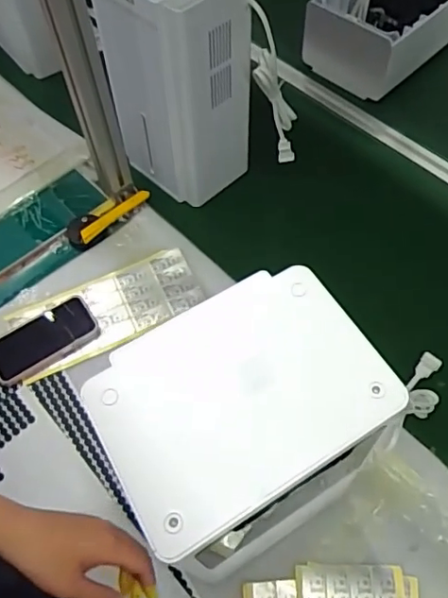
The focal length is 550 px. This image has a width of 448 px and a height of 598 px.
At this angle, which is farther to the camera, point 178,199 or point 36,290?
point 178,199

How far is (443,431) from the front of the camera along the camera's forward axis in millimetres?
934

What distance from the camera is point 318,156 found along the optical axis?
0.919m

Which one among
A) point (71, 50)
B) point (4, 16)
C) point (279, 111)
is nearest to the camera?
point (71, 50)

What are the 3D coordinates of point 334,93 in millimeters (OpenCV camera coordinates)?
(218, -409, 1058)

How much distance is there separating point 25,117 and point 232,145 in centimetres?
42.2

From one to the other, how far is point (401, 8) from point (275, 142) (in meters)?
0.470

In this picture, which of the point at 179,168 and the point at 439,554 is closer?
the point at 439,554

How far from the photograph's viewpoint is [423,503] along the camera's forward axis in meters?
0.659

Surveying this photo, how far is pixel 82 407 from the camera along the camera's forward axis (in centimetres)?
74.2

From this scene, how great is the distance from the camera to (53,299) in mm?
830

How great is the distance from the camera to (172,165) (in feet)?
2.938

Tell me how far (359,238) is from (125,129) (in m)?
0.426

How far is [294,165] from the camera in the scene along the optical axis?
0.913 meters

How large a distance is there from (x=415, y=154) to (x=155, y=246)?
0.488 metres

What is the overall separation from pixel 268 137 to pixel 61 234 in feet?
1.213

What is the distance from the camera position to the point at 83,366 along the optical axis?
0.772 m

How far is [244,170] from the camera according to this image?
0.923 m

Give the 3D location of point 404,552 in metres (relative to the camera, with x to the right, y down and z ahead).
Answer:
(0.208, 0.291, 0.638)

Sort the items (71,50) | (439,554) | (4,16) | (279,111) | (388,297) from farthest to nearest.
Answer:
(4,16), (388,297), (279,111), (71,50), (439,554)

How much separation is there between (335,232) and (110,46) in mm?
452

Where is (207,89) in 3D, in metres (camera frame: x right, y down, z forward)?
(-0.023, -0.296, 0.759)

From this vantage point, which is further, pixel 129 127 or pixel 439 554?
pixel 129 127
